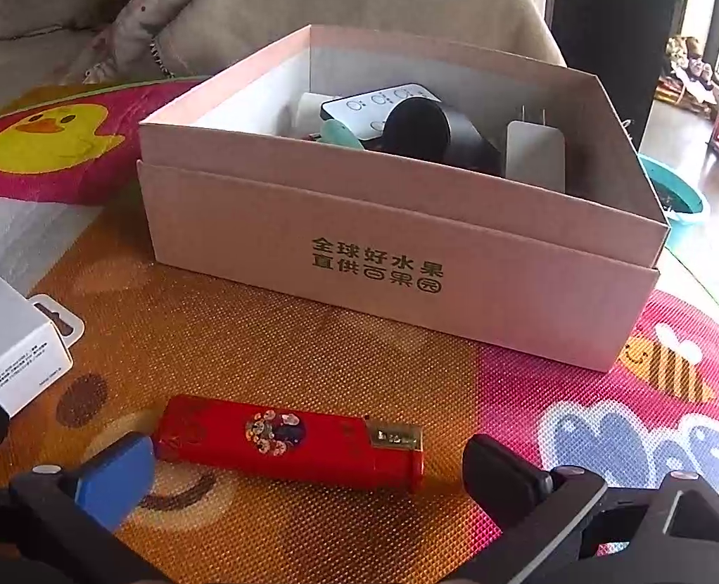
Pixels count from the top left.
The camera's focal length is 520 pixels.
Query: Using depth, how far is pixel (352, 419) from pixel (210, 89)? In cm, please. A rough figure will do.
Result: About 16 cm
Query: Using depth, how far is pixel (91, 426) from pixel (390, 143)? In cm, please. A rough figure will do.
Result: About 20 cm
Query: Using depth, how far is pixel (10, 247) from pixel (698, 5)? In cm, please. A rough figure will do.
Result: About 395 cm
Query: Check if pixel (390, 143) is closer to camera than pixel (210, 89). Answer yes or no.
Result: No
